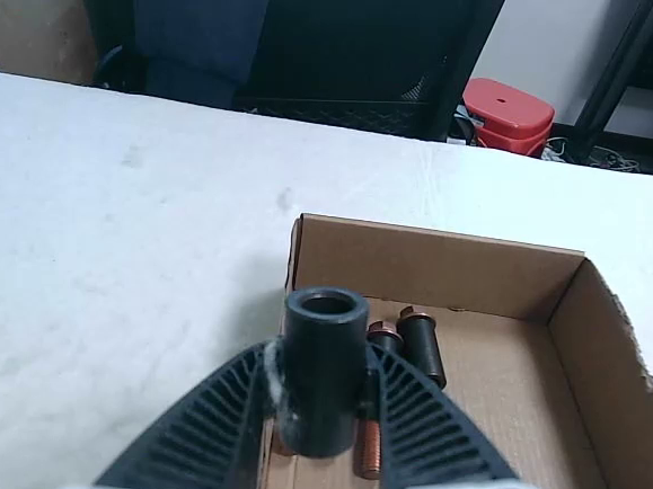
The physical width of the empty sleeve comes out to 1.9 centimeters.
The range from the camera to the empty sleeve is 11.3 centimeters.
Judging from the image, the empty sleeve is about 4.1 centimeters long.
